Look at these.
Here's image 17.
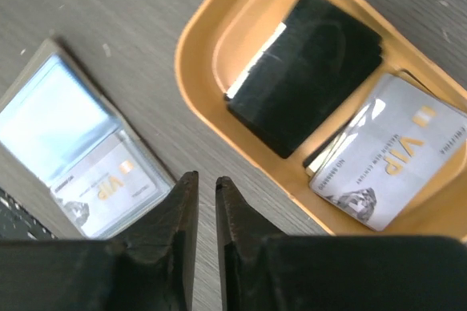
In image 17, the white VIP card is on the right.
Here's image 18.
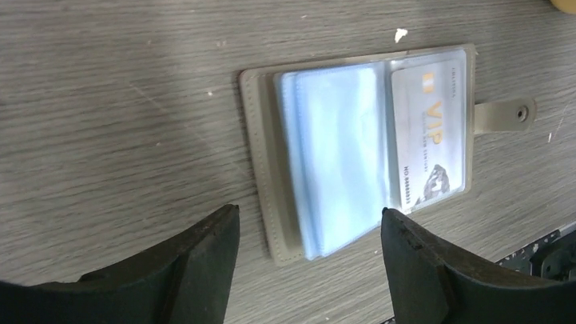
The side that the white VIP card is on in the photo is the right.
